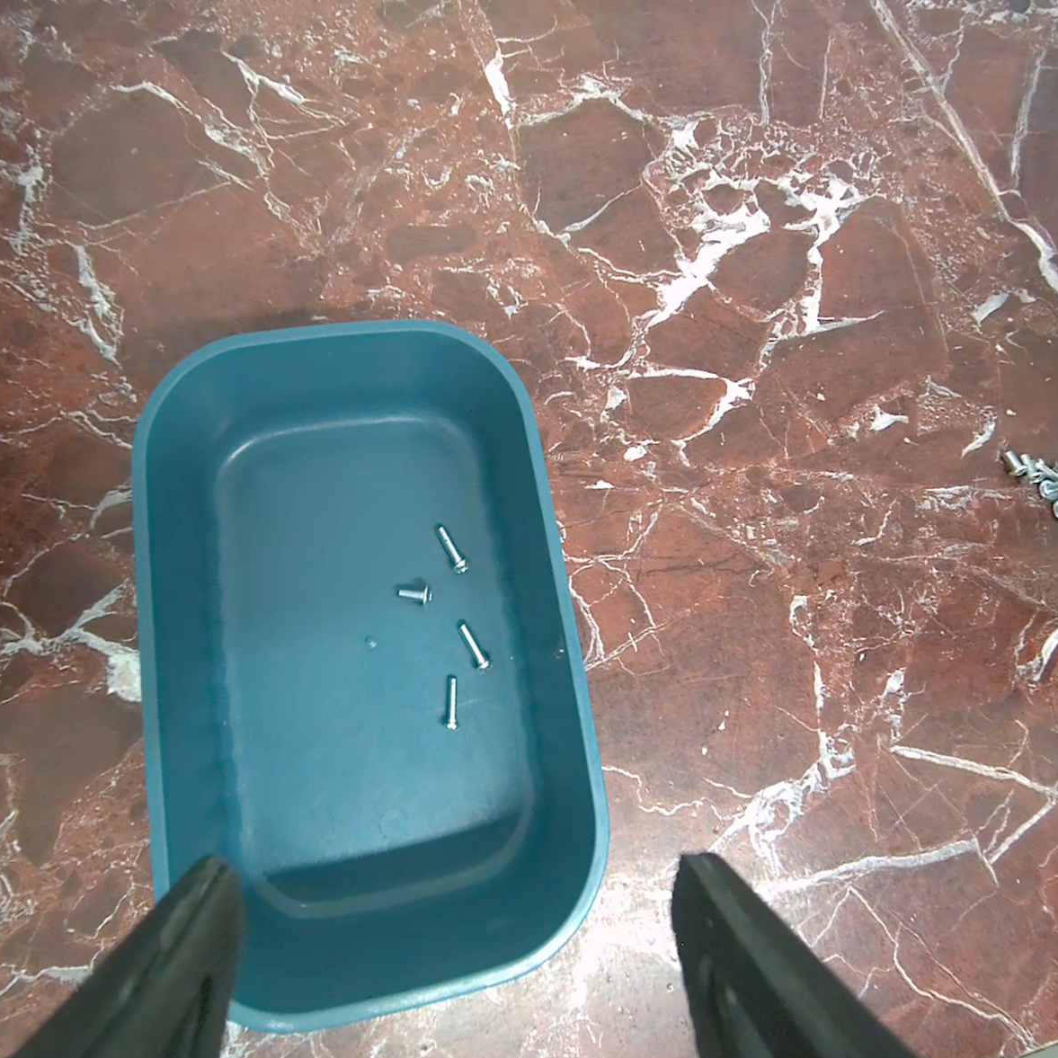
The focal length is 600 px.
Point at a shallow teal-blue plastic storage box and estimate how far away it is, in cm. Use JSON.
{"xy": [413, 840], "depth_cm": 27.9}
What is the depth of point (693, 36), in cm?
39.8
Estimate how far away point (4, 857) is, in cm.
26.2
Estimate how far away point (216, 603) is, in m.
0.284
